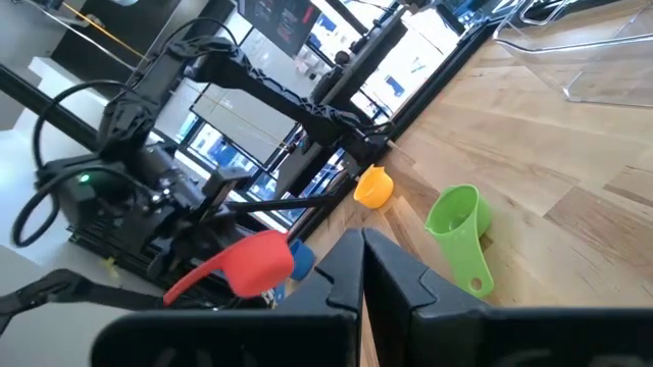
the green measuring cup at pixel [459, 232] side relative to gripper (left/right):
right
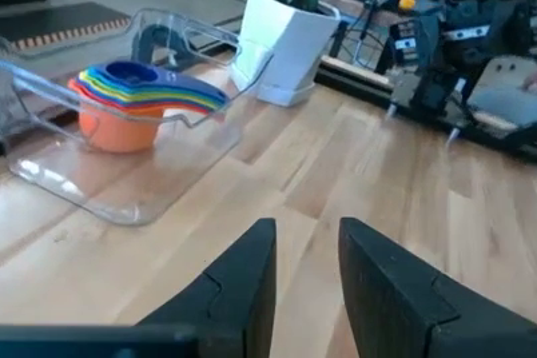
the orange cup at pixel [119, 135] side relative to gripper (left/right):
left
